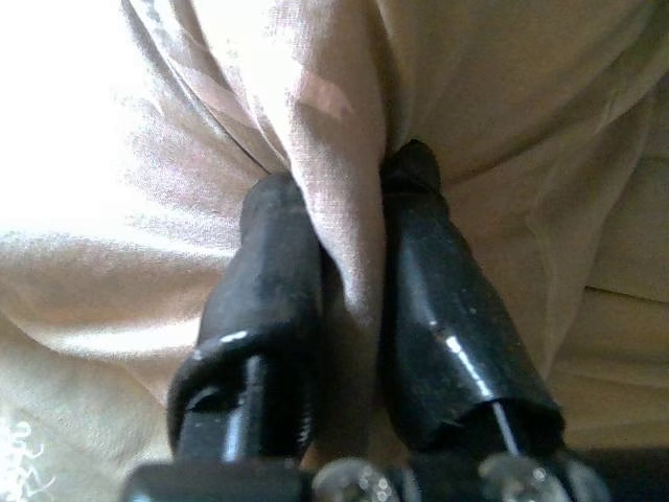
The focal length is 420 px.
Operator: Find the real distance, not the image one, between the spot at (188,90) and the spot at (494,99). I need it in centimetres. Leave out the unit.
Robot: 6.2
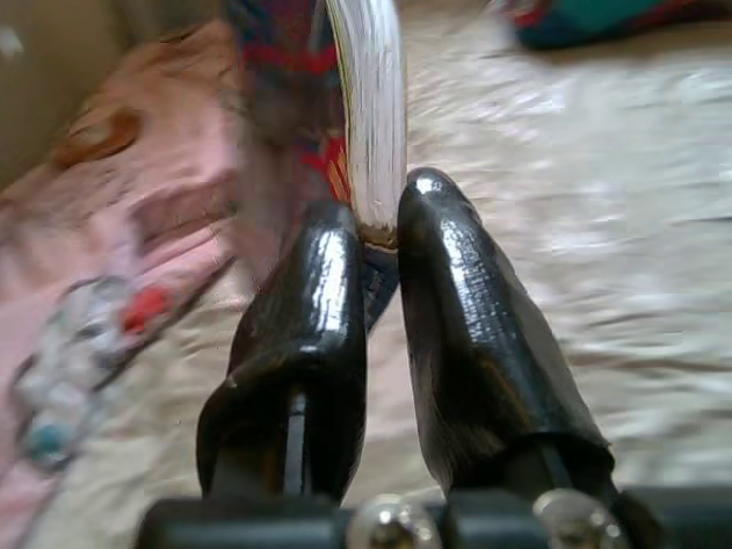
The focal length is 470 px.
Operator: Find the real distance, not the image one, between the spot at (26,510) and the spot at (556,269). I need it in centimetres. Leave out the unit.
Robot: 58.5
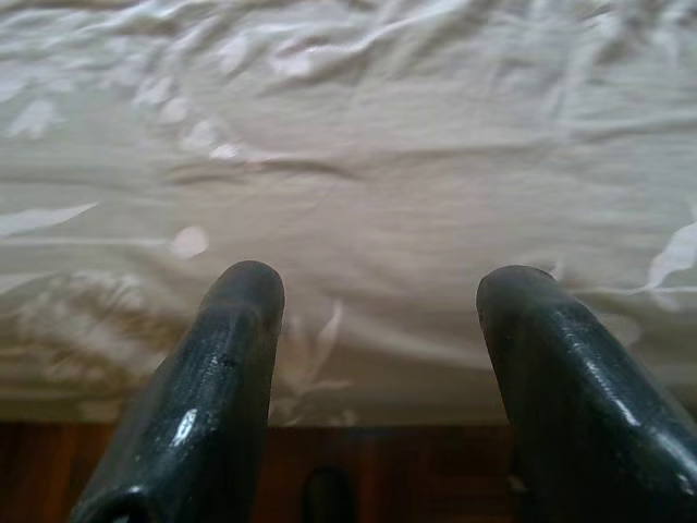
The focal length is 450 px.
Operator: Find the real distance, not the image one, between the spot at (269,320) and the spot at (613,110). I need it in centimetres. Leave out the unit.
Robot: 32.6
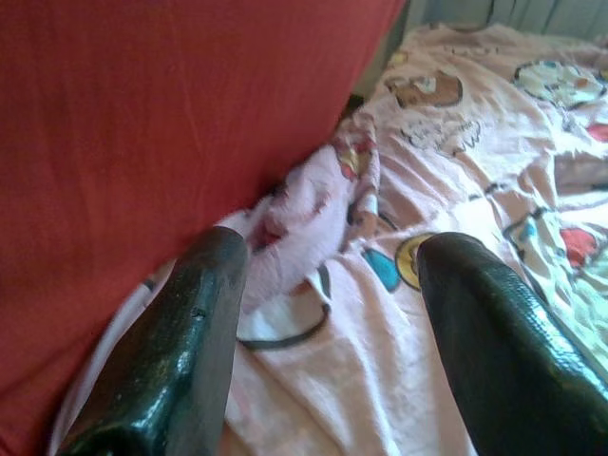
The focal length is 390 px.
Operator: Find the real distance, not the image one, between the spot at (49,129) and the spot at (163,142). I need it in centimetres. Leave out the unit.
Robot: 9.0
